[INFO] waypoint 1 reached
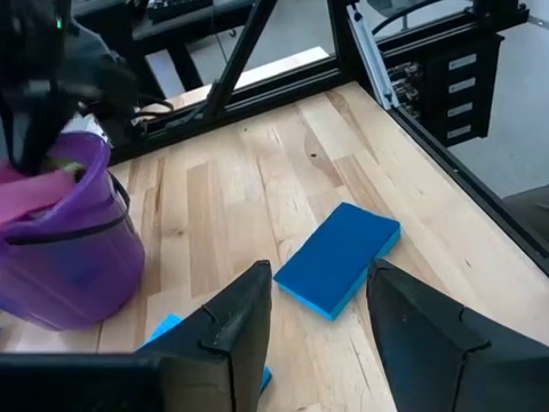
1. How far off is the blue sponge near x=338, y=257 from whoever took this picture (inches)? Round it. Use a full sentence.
The scene depth at the blue sponge near x=338, y=257 is 12 inches.
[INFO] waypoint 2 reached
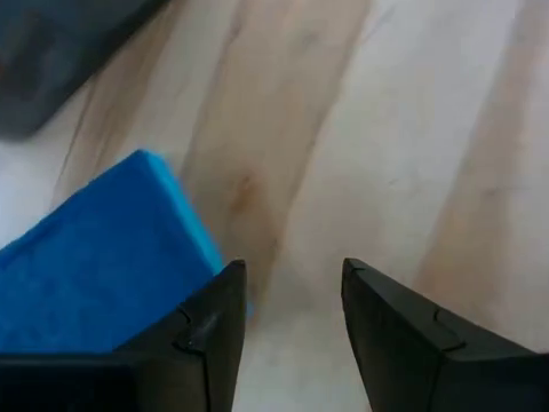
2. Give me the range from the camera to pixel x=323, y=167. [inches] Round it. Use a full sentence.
Pixel x=323, y=167 lies at roughly 5 inches from the camera.
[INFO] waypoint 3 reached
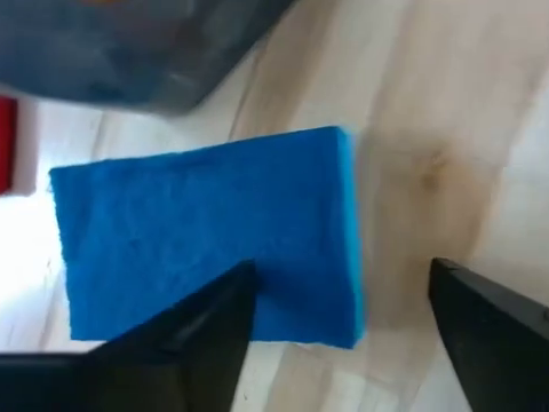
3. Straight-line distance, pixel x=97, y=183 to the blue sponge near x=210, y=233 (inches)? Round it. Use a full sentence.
The vector from pixel x=97, y=183 to the blue sponge near x=210, y=233 has a length of 2 inches.
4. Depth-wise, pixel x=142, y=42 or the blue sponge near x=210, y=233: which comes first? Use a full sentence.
Depth-wise, of pixel x=142, y=42 and the blue sponge near x=210, y=233, the nearer is pixel x=142, y=42.
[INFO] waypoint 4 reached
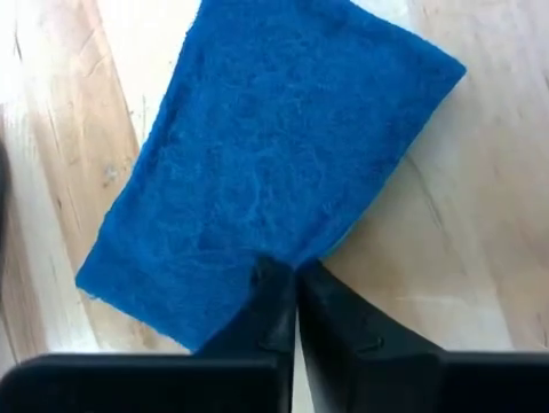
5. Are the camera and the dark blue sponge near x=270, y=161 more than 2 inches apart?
yes
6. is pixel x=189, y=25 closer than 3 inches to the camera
no
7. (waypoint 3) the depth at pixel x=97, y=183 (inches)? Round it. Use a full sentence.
Seen from the camera, pixel x=97, y=183 lies at a depth of 5 inches.
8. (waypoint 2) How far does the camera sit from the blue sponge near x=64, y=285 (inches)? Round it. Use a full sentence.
From the lens, the blue sponge near x=64, y=285 is about 5 inches away.
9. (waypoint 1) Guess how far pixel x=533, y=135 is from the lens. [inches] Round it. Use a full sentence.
The estimated depth of pixel x=533, y=135 from the camera is 59 inches.
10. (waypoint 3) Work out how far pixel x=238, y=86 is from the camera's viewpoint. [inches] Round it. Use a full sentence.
From the lens, pixel x=238, y=86 is about 5 inches away.
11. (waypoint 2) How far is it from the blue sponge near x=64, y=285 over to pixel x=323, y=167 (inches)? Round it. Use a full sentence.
The vector from the blue sponge near x=64, y=285 to pixel x=323, y=167 has a length of 4 inches.
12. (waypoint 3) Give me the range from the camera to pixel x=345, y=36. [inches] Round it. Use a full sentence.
In camera coordinates, pixel x=345, y=36 has a depth of 4 inches.
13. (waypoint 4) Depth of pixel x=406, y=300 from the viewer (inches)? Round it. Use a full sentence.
The camera sees pixel x=406, y=300 at a depth of 4 inches.
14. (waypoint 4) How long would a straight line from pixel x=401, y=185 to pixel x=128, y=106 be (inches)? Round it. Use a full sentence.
The Euclidean distance from pixel x=401, y=185 to pixel x=128, y=106 measures 3 inches.
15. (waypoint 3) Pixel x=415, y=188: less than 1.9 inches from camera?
no
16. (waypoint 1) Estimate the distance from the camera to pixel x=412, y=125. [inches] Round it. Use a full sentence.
From the lens, pixel x=412, y=125 is about 17 inches away.
